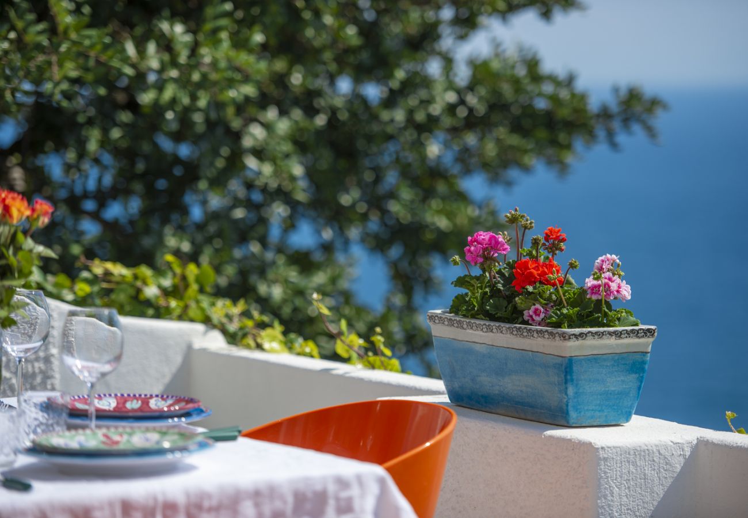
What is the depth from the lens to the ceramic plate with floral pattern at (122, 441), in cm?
320.9
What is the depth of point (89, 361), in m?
3.371
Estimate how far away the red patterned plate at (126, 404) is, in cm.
353.4
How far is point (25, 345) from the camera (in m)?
3.617
